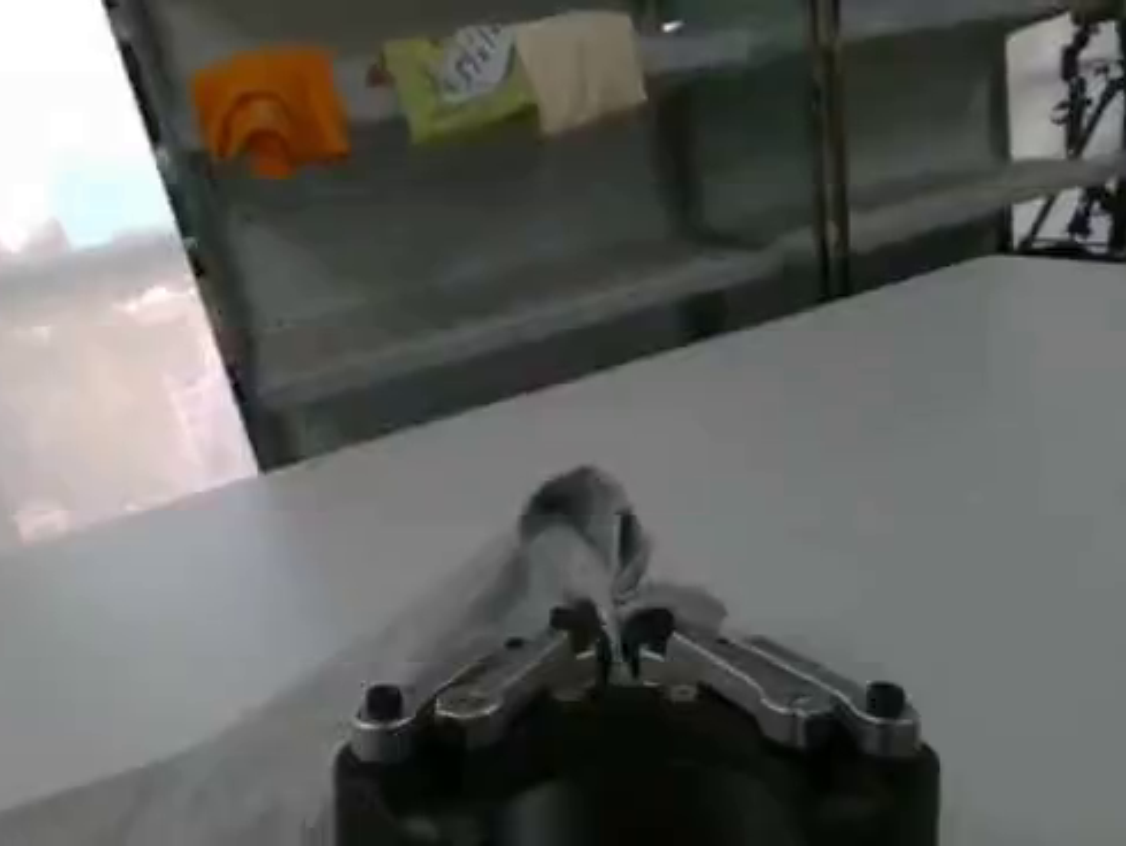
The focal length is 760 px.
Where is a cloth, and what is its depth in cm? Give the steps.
Location: (270, 104)
Edge pixels: (203, 131), (339, 95)
Size in the image = √((339 − 203)² + (131 − 95)²) = 141 px
Physical size ≈ 18.0 cm
Distance = focal length × physical size / size in the image = 760 × 18.0 / 141 = 97.0 cm
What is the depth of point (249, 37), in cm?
130.9
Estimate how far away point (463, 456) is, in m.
0.559
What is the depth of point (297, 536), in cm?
47.9
